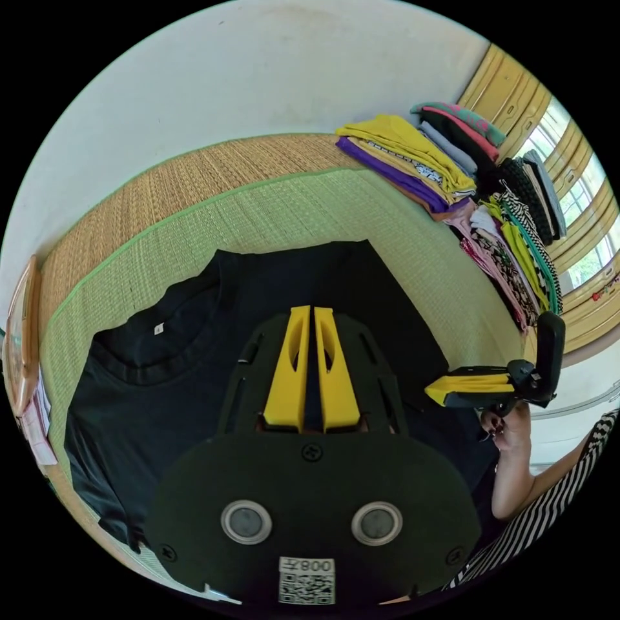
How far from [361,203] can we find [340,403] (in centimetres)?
39.2

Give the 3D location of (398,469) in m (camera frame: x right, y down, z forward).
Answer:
(0.027, 0.047, 0.040)

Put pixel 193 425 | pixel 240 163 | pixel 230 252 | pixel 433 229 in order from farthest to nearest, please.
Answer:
1. pixel 433 229
2. pixel 240 163
3. pixel 230 252
4. pixel 193 425

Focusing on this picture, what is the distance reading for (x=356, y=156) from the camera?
397 millimetres

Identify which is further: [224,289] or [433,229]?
[433,229]

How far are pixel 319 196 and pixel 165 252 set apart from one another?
0.290 metres

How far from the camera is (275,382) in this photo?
0.243 feet

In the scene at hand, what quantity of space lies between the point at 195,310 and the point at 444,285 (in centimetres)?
42.3

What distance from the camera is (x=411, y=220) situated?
35.3 centimetres

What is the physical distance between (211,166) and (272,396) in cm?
47.6

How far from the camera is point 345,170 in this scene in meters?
0.368

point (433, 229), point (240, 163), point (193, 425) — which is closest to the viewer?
point (193, 425)

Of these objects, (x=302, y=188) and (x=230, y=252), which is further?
(x=302, y=188)

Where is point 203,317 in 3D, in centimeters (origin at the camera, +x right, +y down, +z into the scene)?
(-12.6, 0.1, 18.9)

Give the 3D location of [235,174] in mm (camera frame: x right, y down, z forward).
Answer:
(-160, -297, 291)

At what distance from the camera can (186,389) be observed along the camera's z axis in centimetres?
16.4

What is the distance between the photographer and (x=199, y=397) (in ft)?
0.544

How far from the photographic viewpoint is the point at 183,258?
0.705ft

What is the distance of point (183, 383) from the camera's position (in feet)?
0.544

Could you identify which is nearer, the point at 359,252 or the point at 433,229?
the point at 359,252

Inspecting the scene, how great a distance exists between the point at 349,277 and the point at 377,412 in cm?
20.7

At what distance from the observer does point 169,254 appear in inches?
8.32

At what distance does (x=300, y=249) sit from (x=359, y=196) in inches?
8.77
